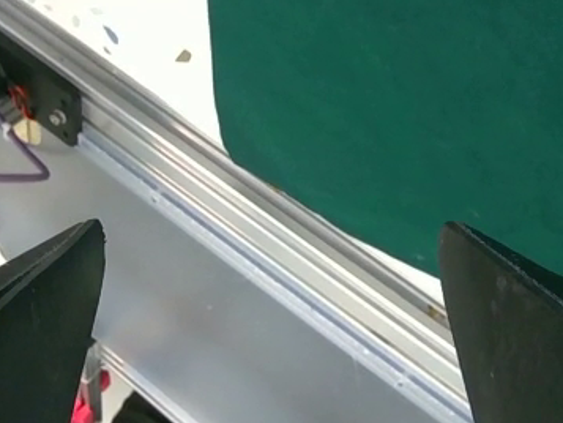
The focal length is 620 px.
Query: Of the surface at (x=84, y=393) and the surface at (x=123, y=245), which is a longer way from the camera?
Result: The surface at (x=84, y=393).
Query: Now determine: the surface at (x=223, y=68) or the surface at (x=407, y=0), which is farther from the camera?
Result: The surface at (x=223, y=68).
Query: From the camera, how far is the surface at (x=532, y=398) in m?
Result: 0.097 m.
